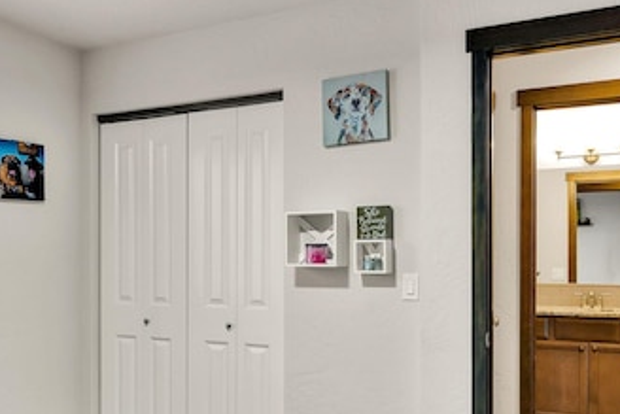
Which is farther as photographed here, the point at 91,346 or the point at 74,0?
the point at 91,346

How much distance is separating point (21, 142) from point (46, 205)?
0.37 meters

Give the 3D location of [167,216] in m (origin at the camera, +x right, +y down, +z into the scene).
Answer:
(-0.81, 0.06, 3.77)

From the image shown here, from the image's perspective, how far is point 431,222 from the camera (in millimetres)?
2905

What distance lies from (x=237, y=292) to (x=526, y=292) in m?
1.65

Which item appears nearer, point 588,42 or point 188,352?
point 588,42

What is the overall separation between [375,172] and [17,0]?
1891 millimetres

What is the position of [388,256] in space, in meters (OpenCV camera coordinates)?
(0.35, 0.23, 3.08)

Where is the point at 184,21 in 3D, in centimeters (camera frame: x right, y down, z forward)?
(-67, -97, 359)

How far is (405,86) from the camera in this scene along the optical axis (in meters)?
3.17

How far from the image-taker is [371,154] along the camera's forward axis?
3.22 meters

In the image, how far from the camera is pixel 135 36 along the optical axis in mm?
3820

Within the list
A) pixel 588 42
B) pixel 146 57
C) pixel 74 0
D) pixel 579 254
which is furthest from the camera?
pixel 579 254

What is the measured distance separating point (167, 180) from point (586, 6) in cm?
221

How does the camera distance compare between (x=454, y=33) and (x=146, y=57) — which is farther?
(x=146, y=57)

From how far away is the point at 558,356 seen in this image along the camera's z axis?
5.02m

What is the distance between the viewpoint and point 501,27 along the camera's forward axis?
112 inches

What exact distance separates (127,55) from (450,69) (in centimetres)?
193

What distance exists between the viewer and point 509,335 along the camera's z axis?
388 centimetres

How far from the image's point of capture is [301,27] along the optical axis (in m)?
3.43

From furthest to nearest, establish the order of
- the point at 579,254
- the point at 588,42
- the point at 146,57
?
the point at 579,254, the point at 146,57, the point at 588,42

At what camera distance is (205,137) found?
3.68 m

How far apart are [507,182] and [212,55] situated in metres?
1.80
